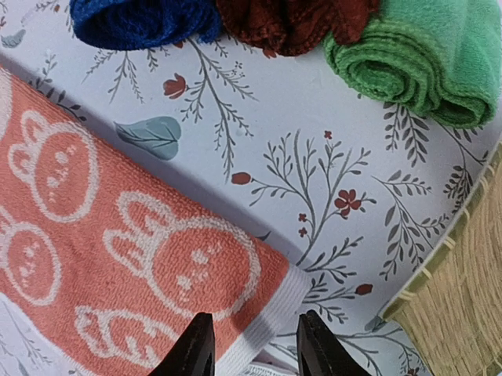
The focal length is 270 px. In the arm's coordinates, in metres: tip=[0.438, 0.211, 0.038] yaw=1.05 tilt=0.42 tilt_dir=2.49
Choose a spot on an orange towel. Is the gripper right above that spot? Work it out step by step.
Orange towel: pixel (118, 251)
Where the gripper would land: (253, 302)
Error right in the image ~ -0.061 m
Error up in the image ~ 0.024 m
Image right, in the arm's axes = (cos(yaw), sin(yaw)) = (cos(1.05), sin(1.05)) = (0.498, 0.867)
Image up, in the arm's axes = (-sin(yaw), cos(yaw)) = (-0.867, 0.498)
Move = error right * image right + error up * image up = -0.061 * (0.498, 0.867) + 0.024 * (-0.867, 0.498) = (-0.051, -0.041) m
Target = tip + move = (0.438, 0.211) + (-0.051, -0.041) = (0.387, 0.170) m
Length of the move = sqrt((-0.051)**2 + (-0.041)**2) = 0.065 m
Lined up (within 0.02 m)? 0.065 >= 0.02, so no
